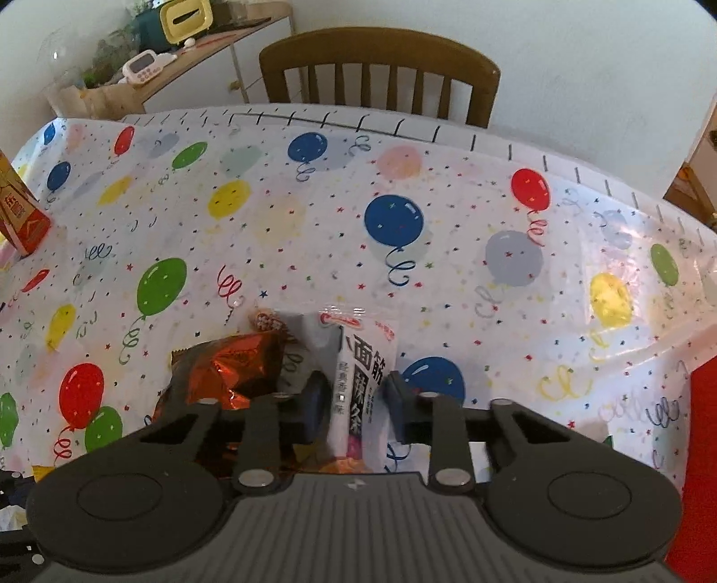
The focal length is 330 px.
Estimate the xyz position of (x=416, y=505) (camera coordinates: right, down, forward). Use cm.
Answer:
(1.1, 3.5, 4.9)

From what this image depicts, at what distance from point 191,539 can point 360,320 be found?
0.11 meters

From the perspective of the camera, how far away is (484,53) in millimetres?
663

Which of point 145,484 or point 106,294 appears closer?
point 145,484

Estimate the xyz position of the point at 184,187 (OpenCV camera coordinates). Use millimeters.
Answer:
(-166, -110, 282)

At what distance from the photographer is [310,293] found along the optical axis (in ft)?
0.70

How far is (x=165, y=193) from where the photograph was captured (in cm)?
28.2

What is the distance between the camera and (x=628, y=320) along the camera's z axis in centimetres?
18.5

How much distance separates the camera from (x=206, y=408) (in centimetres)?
8.2

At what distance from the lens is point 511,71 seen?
0.68 meters

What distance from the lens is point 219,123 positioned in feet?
1.09

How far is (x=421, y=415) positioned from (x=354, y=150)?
26.1cm

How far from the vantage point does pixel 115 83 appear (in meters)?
0.47

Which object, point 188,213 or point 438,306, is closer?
point 438,306

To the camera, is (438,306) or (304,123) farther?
(304,123)

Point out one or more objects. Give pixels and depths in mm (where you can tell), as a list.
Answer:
- shiny red-brown foil bag [233, 372]: 135 mm
- sideboard [179, 67]: 463 mm
- red mat [704, 449]
- wooden chair [380, 47]: 474 mm

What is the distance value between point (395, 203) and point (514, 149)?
153 millimetres

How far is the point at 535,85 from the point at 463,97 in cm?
40.7
